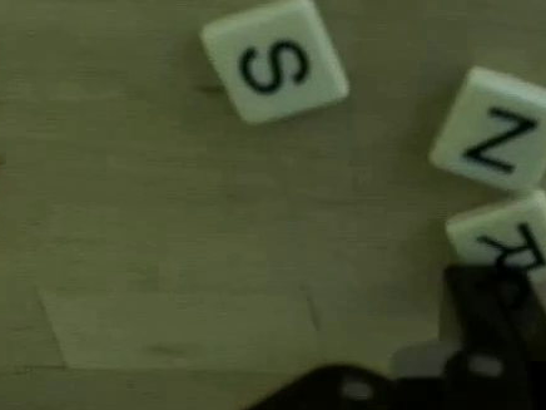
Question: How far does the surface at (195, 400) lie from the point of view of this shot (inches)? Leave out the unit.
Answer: 8

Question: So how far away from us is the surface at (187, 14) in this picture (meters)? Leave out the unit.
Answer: 0.15

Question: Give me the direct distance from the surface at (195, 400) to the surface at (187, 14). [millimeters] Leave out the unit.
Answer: 98

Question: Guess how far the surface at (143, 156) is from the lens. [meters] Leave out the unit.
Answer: 0.17

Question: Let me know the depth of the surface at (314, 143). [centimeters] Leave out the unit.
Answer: 16

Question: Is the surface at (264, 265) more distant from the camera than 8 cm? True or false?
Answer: true

